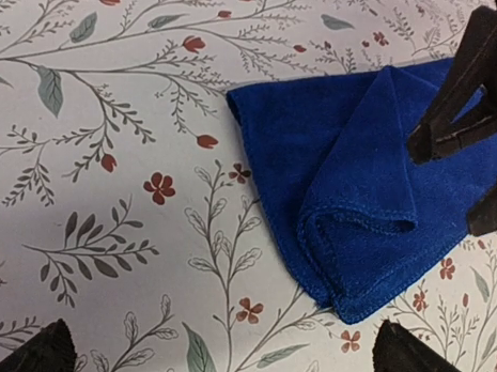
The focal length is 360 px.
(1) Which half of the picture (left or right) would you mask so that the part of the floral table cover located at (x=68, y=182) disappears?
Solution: Left
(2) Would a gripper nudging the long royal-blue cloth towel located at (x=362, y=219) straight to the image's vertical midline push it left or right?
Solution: Left
